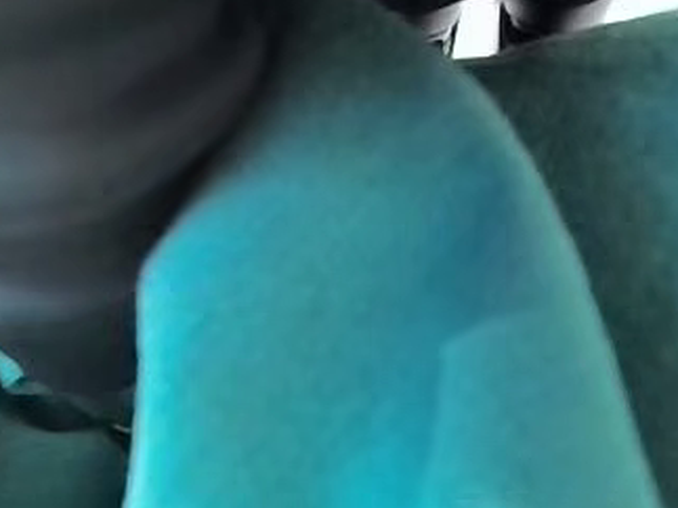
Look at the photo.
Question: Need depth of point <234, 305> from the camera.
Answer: roughly 5.8 cm

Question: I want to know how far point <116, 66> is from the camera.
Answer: roughly 5.5 cm

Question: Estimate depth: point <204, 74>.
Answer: roughly 6.1 cm

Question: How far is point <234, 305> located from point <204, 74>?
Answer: roughly 2.0 cm

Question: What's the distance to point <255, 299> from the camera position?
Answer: roughly 5.9 cm

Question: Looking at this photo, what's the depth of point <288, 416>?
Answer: roughly 5.4 cm

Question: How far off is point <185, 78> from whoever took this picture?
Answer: roughly 5.9 cm

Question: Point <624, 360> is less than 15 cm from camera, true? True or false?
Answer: true

